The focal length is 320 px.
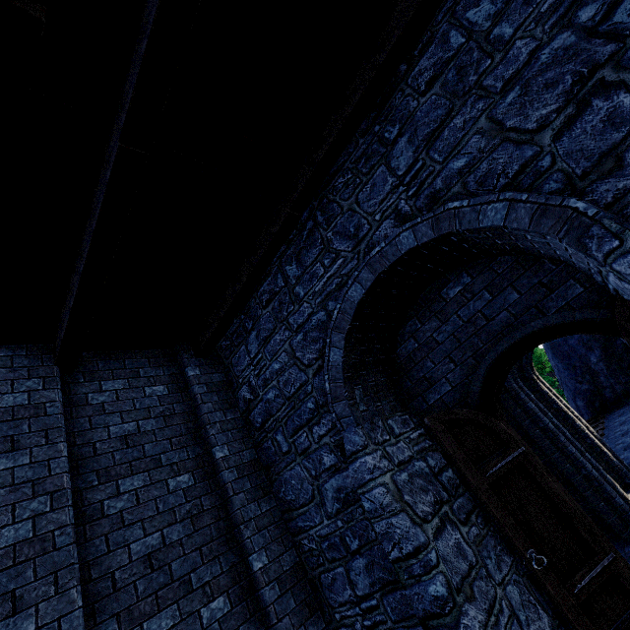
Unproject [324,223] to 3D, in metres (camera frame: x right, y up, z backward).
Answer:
(0.13, 1.28, -4.43)

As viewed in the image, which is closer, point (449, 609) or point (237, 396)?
point (449, 609)

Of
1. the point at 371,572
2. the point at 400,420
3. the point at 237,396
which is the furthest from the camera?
the point at 237,396

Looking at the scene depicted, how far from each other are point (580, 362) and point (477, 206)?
15.2 meters

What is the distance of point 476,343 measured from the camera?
4.20 m

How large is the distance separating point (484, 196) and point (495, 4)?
1919mm

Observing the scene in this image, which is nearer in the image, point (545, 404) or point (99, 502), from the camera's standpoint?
point (99, 502)

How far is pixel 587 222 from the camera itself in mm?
2459

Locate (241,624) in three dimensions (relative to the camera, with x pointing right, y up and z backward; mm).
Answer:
(-865, -3651, -3715)

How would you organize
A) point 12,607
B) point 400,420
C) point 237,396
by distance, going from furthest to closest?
point 237,396
point 400,420
point 12,607

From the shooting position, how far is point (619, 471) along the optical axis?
6172 mm

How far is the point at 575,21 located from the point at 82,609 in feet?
22.5

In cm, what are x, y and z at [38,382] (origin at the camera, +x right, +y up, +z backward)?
(-356, -87, -406)

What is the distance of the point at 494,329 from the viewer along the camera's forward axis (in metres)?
4.06

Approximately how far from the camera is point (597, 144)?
8.20 ft

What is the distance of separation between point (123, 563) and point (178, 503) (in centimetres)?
81

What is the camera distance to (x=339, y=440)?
406 centimetres

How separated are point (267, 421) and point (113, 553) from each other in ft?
7.65

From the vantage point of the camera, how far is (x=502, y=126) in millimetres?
2965

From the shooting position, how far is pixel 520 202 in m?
2.76

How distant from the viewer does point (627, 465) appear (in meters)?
6.43

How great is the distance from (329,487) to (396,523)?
1104 mm

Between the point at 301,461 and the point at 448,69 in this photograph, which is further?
the point at 301,461
